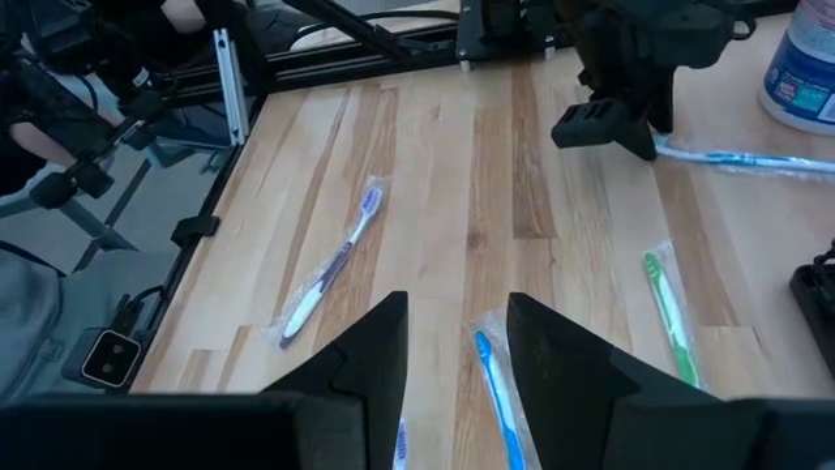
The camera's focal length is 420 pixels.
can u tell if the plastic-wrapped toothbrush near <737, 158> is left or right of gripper right
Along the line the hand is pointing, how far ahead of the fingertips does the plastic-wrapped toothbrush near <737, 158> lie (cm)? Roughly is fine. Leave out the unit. 29
